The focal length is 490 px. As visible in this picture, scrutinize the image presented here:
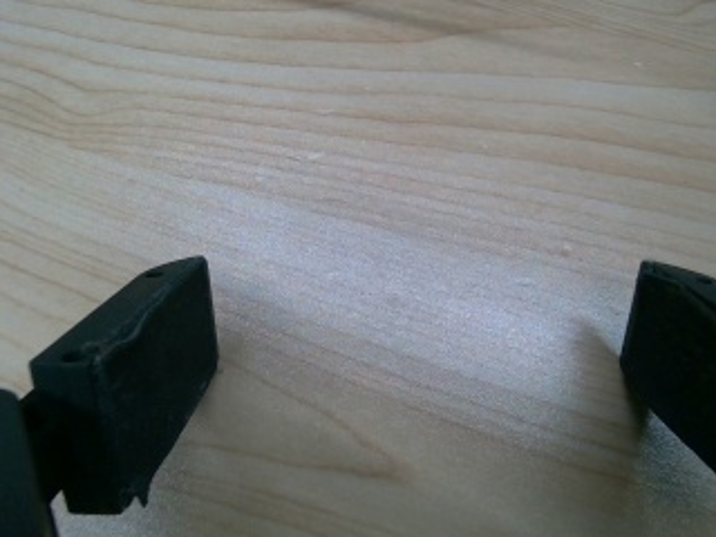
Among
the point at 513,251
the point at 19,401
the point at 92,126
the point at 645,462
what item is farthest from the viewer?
the point at 92,126

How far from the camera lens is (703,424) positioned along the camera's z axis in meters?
0.067

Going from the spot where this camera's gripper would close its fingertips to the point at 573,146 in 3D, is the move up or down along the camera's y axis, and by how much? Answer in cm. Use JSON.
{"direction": "up", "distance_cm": 3.8}

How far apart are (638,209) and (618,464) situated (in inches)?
2.36

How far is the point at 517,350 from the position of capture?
3.96 inches

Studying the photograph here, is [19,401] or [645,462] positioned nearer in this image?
[19,401]

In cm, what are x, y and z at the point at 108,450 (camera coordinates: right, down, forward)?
(-3.1, 2.3, 6.2)

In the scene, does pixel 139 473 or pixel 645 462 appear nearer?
pixel 139 473

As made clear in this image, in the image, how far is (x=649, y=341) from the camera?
0.080 metres

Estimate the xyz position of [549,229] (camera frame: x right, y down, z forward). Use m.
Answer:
(0.045, -0.009, 0.113)

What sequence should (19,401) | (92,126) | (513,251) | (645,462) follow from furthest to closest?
(92,126)
(513,251)
(645,462)
(19,401)

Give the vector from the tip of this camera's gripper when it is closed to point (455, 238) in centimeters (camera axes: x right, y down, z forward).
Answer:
(0.9, -1.4, 0.1)

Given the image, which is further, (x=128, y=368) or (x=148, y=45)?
(x=148, y=45)

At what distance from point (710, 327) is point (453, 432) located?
0.157 ft

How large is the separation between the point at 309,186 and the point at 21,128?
0.081 m

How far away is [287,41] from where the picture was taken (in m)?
0.144

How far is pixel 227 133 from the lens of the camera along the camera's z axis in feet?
0.424

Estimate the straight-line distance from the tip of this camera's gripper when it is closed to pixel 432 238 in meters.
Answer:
0.014

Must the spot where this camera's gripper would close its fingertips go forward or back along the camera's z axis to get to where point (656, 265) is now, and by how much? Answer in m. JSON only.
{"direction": "back", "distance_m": 0.033}

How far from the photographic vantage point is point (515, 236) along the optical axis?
113 millimetres

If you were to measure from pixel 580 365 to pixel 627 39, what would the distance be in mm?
104

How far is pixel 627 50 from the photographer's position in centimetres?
13.8

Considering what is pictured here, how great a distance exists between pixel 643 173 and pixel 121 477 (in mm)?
127

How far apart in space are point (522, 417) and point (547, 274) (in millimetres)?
33

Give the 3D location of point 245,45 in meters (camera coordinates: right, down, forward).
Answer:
(-0.033, -0.065, 0.144)

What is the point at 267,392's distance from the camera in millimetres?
99

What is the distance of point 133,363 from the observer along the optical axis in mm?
67
